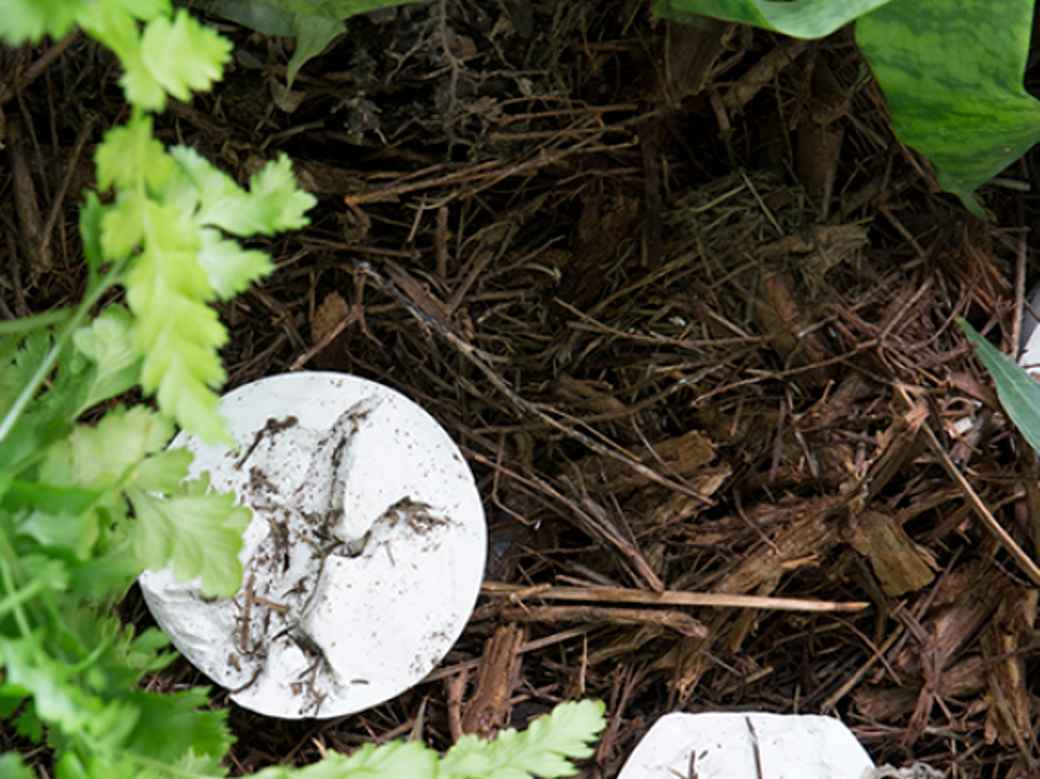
Depth to the round plaster cast at (330, 546), please.
Answer: 16.7 in.
please estimate depth for point (649, 68)
Answer: 17.0 in.
Tell me the distance from the viewpoint to point (607, 39).
Answer: 16.9 in.
